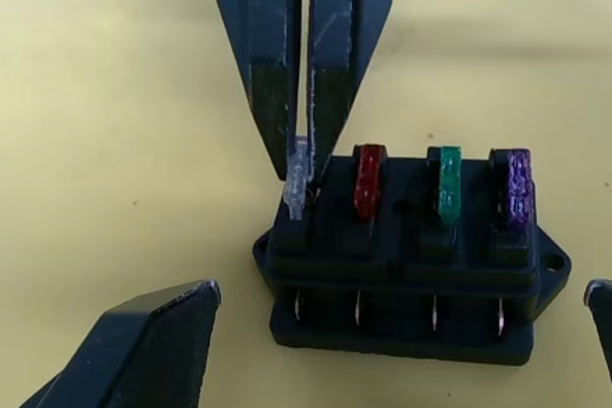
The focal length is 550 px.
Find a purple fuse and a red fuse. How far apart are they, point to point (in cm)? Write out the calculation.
Purple fuse: at (520, 190), depth ≈ 11.8 cm
Red fuse: at (366, 201), depth ≈ 11.8 cm
Difference in the image plane ≈ 3.4 cm
Depth difference = 11.8 − 11.8 = 0.0 cm
Distance = √(difference in the image plane² + depth difference²) = √(3.4² + 0.0²) = 3.4 cm
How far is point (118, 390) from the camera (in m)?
0.06
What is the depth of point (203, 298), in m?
0.10
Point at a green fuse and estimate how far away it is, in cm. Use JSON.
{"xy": [449, 166], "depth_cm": 11.9}
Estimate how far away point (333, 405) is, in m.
0.13
